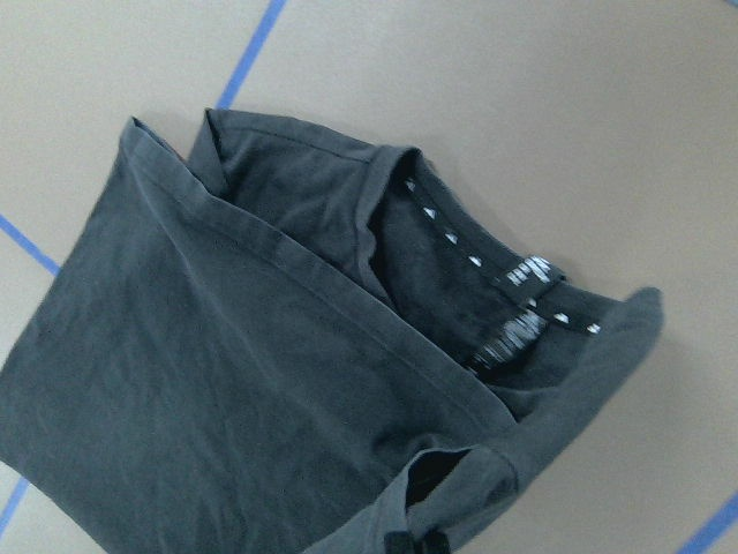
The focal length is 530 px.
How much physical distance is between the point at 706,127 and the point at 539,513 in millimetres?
238

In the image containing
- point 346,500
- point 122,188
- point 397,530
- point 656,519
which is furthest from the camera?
point 122,188

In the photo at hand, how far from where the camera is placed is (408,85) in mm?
328

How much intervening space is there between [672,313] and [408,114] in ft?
0.623

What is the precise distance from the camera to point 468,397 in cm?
31.6

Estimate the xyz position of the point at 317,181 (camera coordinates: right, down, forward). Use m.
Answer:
(-0.034, -0.061, 0.347)

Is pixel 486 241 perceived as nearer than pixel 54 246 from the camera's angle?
Yes

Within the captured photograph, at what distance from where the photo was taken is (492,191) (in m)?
0.317

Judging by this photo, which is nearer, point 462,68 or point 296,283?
point 462,68

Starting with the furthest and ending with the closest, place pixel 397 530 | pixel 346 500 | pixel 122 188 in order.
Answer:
pixel 122 188 > pixel 346 500 > pixel 397 530

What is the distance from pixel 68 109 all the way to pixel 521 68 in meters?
0.333

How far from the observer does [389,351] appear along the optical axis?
334 mm

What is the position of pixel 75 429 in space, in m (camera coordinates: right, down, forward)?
(-0.234, 0.123, 0.422)

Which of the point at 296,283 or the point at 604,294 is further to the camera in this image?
the point at 296,283

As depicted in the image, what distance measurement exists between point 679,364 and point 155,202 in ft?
1.141

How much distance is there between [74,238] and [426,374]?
0.292 m

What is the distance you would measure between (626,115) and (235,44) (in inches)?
9.86

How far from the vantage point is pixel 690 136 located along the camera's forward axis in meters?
0.285

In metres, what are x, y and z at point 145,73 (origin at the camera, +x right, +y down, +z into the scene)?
(-0.161, -0.144, 0.381)

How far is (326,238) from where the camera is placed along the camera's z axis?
348mm

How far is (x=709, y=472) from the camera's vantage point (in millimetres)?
293

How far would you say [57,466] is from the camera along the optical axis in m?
0.431

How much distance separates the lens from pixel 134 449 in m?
0.403
